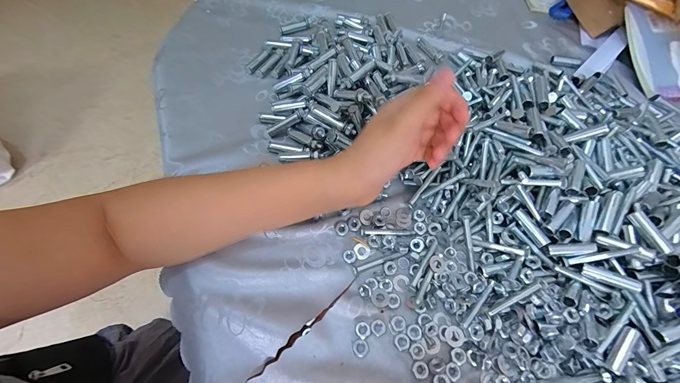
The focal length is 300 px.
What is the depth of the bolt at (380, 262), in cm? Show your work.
Edges: (353, 271), (408, 251)
Actual size ~ 5.7 cm
Size in pixels = sqrt((408 - 353)**2 + (271 - 251)**2) = 59 px
Depth = focal length * actual size / size in pixels = 300 * 5.7 / 59 = 29.0 cm
